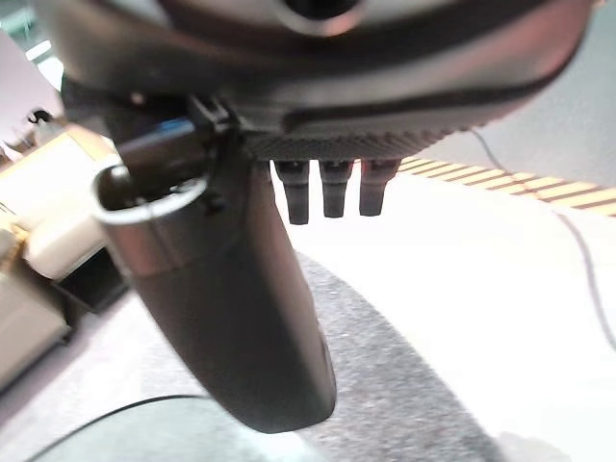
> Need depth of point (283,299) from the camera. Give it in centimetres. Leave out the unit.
6.5
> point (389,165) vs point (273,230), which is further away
point (389,165)
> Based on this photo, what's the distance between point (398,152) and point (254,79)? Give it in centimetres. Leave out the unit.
3.7
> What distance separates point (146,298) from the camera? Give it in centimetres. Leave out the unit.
5.4
